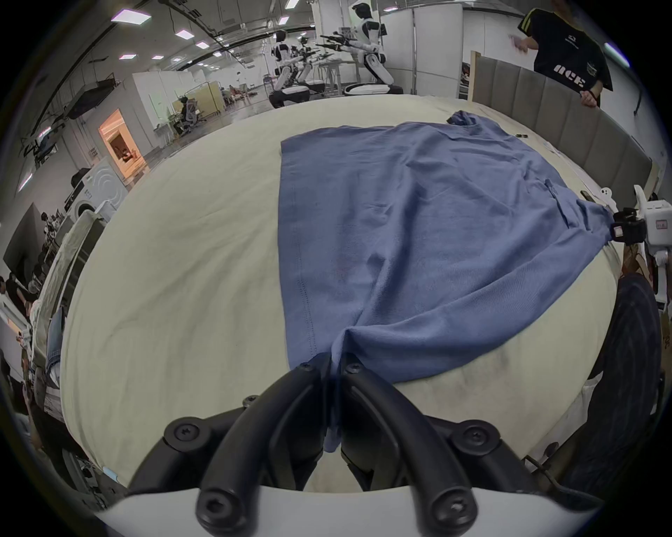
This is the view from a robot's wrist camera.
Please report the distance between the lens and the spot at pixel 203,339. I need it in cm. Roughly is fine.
Around 16 cm.
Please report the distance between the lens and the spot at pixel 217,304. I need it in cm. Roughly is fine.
Around 18 cm.
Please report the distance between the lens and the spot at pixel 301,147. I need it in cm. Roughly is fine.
Around 32 cm.
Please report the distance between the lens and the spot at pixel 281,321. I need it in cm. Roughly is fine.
Around 16 cm.
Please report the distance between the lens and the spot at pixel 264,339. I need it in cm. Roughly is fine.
Around 16 cm.
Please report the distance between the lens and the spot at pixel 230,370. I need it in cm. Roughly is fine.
Around 14 cm.
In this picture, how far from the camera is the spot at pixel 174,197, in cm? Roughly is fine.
Around 33 cm.
